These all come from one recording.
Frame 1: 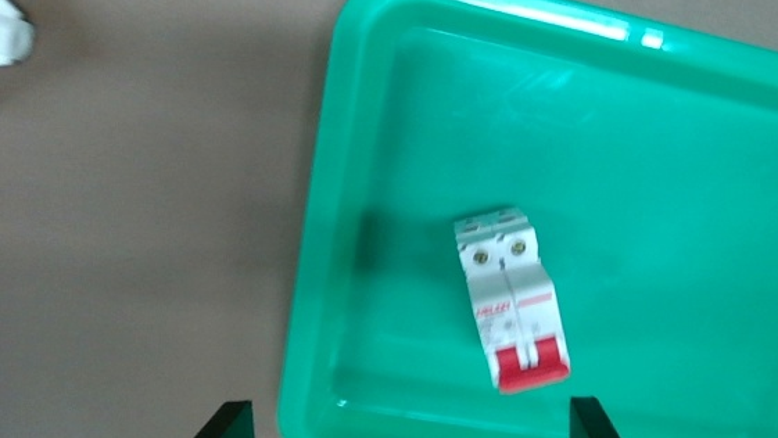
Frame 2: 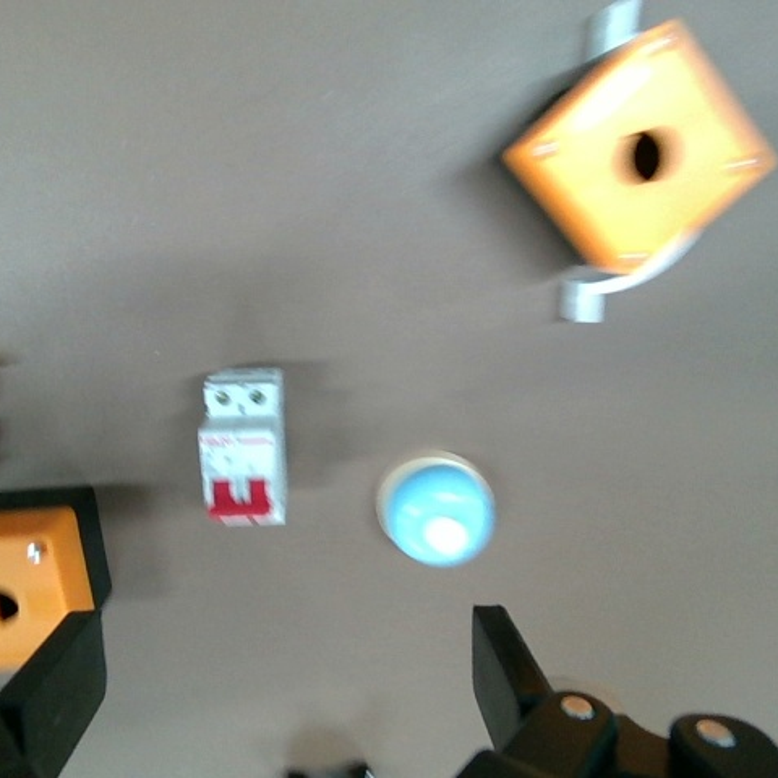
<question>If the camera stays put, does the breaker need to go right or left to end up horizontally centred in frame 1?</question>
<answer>Left</answer>
